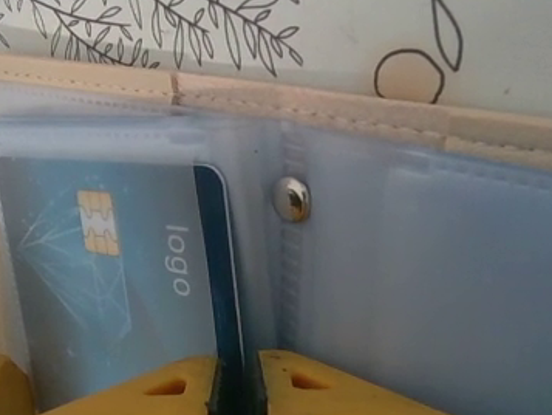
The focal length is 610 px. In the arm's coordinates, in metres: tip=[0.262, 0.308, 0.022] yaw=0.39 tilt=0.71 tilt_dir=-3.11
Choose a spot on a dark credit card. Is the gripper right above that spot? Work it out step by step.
Dark credit card: pixel (221, 256)
Spot straight below the gripper: (270, 361)
Gap right in the image: about -0.001 m
Gap up in the image: about 0.020 m
Image right, in the arm's axes = (cos(yaw), sin(yaw)) = (cos(0.39), sin(0.39)) = (0.925, 0.380)
Image up, in the arm's axes = (-sin(yaw), cos(yaw)) = (-0.380, 0.925)
Move = gap right * image right + gap up * image up = -0.001 * (0.925, 0.380) + 0.020 * (-0.380, 0.925) = (-0.009, 0.018) m
Target = tip + move = (0.262, 0.308) + (-0.009, 0.018) = (0.253, 0.326) m
Distance to move = sqrt((-0.009)^2 + 0.018^2) = 0.02012 m
Lined up (within 0.02 m)? 0.02012 >= 0.02, so no
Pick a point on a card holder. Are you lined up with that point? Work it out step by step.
Card holder: pixel (79, 78)
Spot straight below the gripper: (270, 361)
Gap right in the image: about -0.039 m
Gap up in the image: about 0.044 m
Image right, in the arm's axes = (cos(yaw), sin(yaw)) = (cos(0.39), sin(0.39)) = (0.925, 0.380)
Image up, in the arm's axes = (-sin(yaw), cos(yaw)) = (-0.380, 0.925)
Move = gap right * image right + gap up * image up = -0.039 * (0.925, 0.380) + 0.044 * (-0.380, 0.925) = (-0.053, 0.026) m
Target = tip + move = (0.262, 0.308) + (-0.053, 0.026) = (0.209, 0.334) m
Distance to move = sqrt((-0.053)^2 + 0.026^2) = 0.059 m
Lined up (within 0.02 m)? 0.059 >= 0.02, so no
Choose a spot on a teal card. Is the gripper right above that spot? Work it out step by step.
Teal card: pixel (110, 256)
Spot straight below the gripper: (270, 361)
Gap right in the image: about -0.024 m
Gap up in the image: about 0.015 m
Image right, in the arm's axes = (cos(yaw), sin(yaw)) = (cos(0.39), sin(0.39)) = (0.925, 0.380)
Image up, in the arm's axes = (-sin(yaw), cos(yaw)) = (-0.380, 0.925)
Move = gap right * image right + gap up * image up = -0.024 * (0.925, 0.380) + 0.015 * (-0.380, 0.925) = (-0.028, 0.005) m
Target = tip + move = (0.262, 0.308) + (-0.028, 0.005) = (0.234, 0.313) m
Distance to move = sqrt((-0.028)^2 + 0.005^2) = 0.028 m
Lined up (within 0.02 m)? 0.028 >= 0.02, so no
